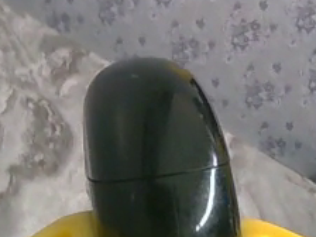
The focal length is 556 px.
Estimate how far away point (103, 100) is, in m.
0.08
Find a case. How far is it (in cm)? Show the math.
Pixel: (160, 202)
Edge pixels: (95, 223), (237, 203)
Size in pixels = √((237 − 95)² + (223 − 203)²) = 143 px
Physical size ≈ 2.0 cm
Depth = focal length × physical size ÷ size in pixels = 556 × 2.0 ÷ 143 = 7.8 cm
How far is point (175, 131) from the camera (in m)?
0.08
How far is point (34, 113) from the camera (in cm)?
57.1
